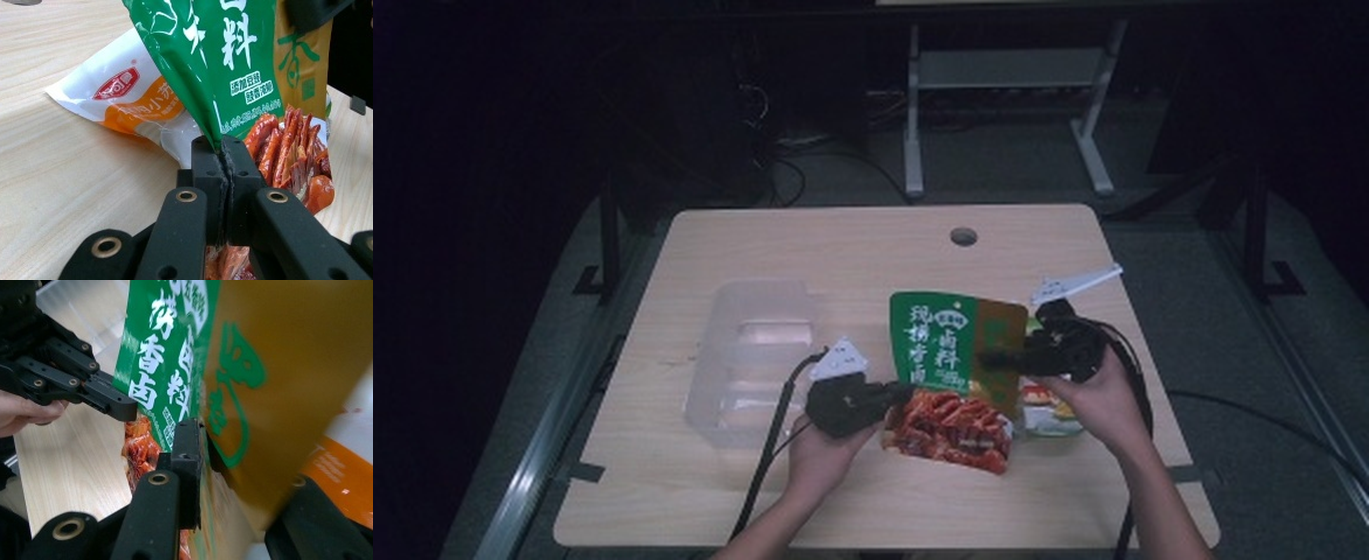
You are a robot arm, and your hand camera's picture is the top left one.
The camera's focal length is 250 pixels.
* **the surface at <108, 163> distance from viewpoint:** 190 millimeters
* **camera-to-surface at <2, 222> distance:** 145 millimeters
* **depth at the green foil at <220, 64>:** 99 millimeters
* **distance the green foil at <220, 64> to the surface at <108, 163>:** 124 millimeters
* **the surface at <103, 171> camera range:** 183 millimeters
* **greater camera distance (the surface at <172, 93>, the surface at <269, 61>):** the surface at <172, 93>
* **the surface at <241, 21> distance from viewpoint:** 115 millimeters
